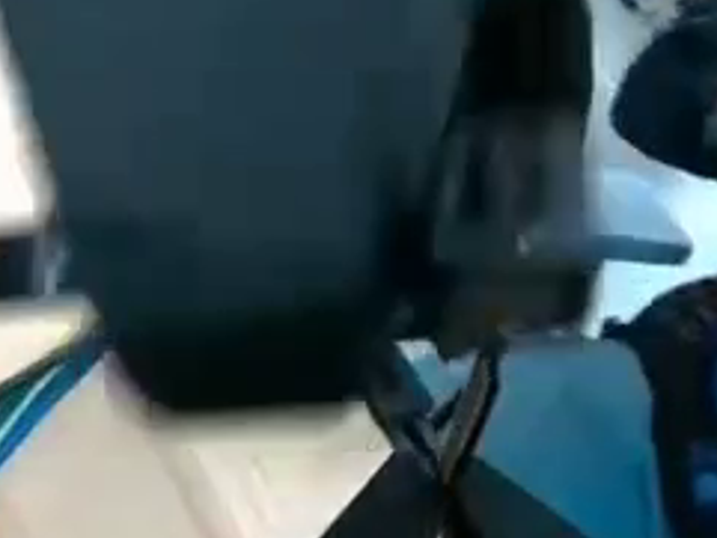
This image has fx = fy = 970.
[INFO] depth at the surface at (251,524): 21 centimeters
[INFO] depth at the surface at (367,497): 9 centimeters
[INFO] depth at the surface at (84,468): 19 centimeters
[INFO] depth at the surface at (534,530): 8 centimeters
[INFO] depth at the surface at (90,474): 19 centimeters
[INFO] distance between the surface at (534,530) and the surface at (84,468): 13 centimeters
